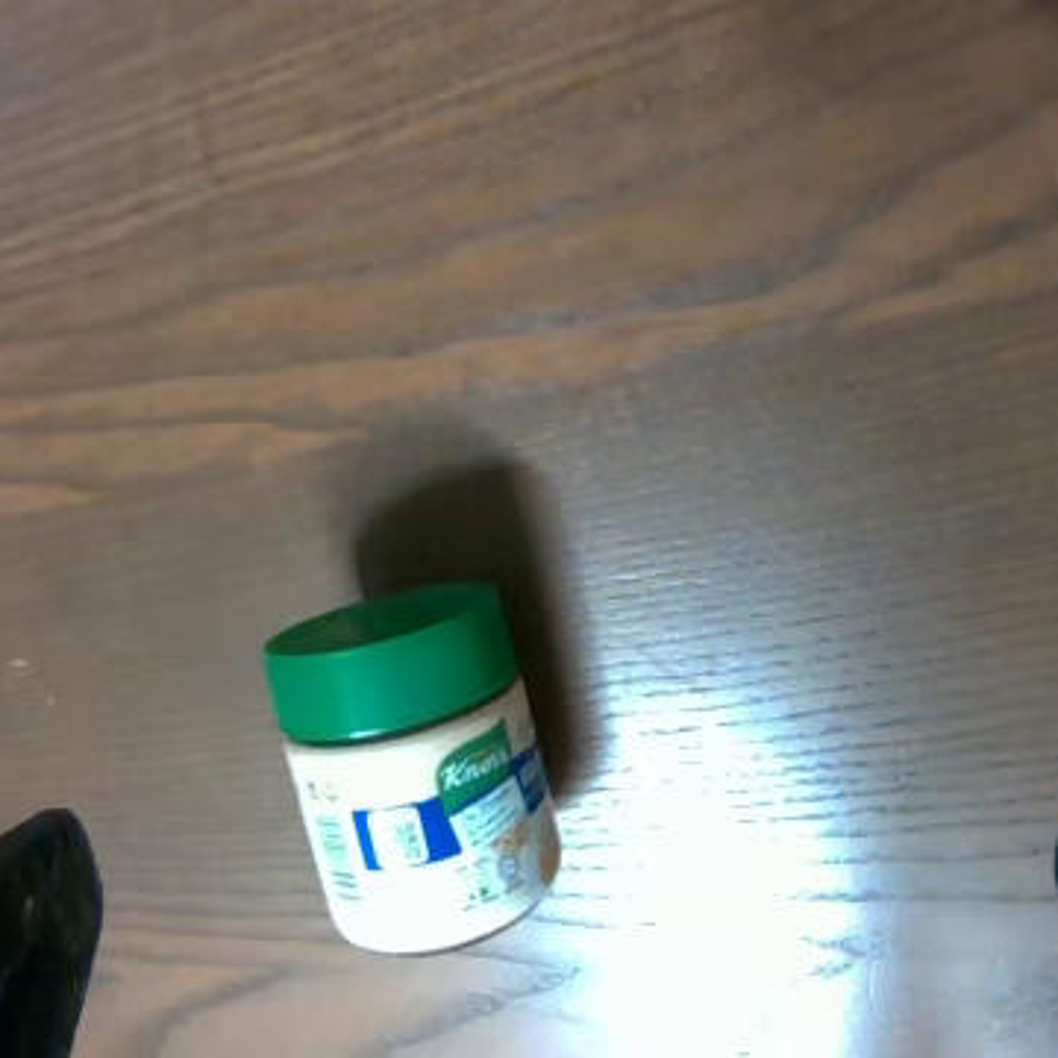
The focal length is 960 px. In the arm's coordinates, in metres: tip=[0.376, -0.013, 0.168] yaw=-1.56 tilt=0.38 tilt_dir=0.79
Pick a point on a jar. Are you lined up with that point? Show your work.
Jar: pixel (404, 771)
Spot straight below the gripper: (730, 551)
Gap right in the image ≈ -0.070 m
Gap up in the image ≈ -0.045 m
Image right, in the arm's axes = (cos(yaw), sin(yaw)) = (cos(-1.56), sin(-1.56)) = (0.011, -1.000)
Image up, in the arm's axes = (-sin(yaw), cos(yaw)) = (1.000, 0.011)
Move = gap right × image right + gap up × image up = -0.070 × (0.011, -1.000) + (-0.045) × (1.000, 0.011) = (-0.046, 0.070) m
Target = tip + move = (0.376, -0.013) + (-0.046, 0.070) = (0.330, 0.057) m
Length of the move = √((-0.046)² + 0.070²) = 0.084 m
Lined up (within 0.02 m)? 0.084 ≥ 0.02, so no
